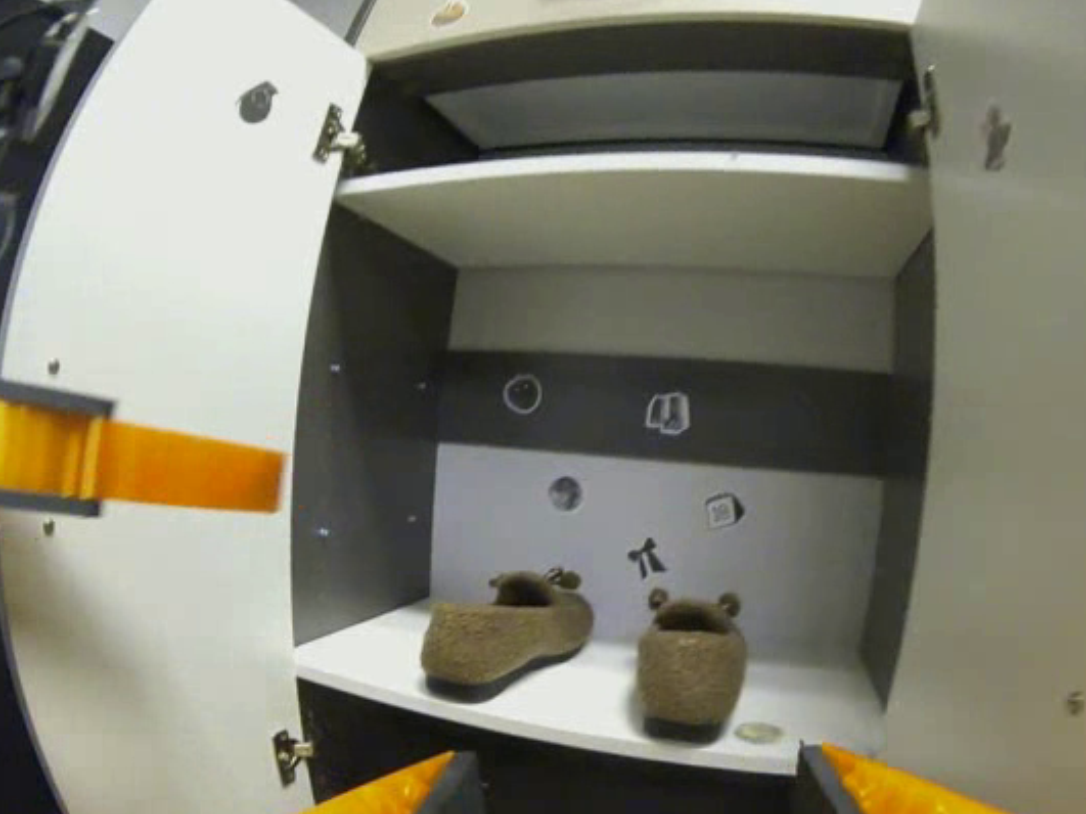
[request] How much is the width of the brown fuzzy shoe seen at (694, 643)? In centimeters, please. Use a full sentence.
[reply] The width of the brown fuzzy shoe seen at (694, 643) is 7.1 centimeters.
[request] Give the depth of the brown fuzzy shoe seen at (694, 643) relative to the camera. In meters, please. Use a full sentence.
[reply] The brown fuzzy shoe seen at (694, 643) has a depth from the camera of 0.404 meters.
